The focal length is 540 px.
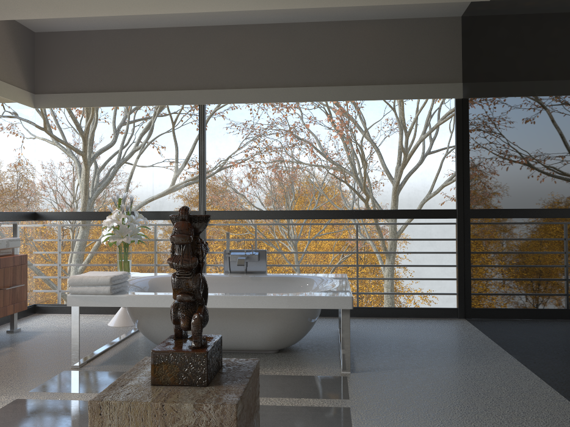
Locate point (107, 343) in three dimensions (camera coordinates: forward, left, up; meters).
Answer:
(4.41, 1.45, -1.06)

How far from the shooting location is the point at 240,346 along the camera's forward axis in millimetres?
4017

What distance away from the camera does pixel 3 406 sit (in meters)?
2.99

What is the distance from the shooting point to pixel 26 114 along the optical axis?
25.9 feet

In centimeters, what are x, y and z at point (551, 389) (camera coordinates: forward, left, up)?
(323, -158, -104)

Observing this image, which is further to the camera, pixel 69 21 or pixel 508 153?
pixel 69 21

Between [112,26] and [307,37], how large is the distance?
2024 mm

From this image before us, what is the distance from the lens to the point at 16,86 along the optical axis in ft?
17.6

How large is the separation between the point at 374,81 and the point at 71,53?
126 inches

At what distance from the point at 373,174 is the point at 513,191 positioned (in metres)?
3.42

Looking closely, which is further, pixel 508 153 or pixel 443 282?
pixel 443 282

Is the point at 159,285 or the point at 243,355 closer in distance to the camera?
the point at 243,355

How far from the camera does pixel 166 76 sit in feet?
18.3

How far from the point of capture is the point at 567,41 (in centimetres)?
298

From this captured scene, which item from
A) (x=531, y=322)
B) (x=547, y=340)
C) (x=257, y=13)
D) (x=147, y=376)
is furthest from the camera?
(x=257, y=13)

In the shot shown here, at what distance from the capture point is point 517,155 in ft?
12.5

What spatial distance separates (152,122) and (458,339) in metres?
15.0

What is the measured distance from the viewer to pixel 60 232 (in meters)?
10.2

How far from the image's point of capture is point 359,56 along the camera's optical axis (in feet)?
17.8

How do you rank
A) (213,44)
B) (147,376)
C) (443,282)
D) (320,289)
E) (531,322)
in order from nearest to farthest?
(147,376) → (531,322) → (320,289) → (213,44) → (443,282)

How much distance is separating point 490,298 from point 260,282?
193 centimetres

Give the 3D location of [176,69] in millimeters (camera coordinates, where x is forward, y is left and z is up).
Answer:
(5586, 1126, 1496)

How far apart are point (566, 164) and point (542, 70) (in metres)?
0.68
